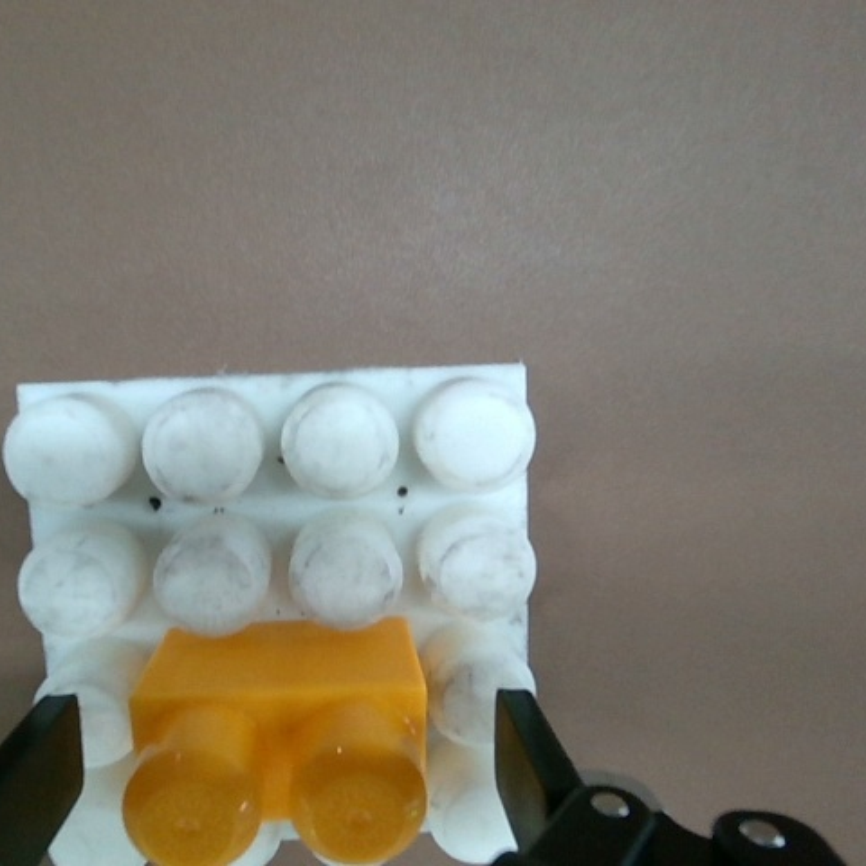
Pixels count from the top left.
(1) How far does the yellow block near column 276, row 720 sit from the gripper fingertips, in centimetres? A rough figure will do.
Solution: 2 cm
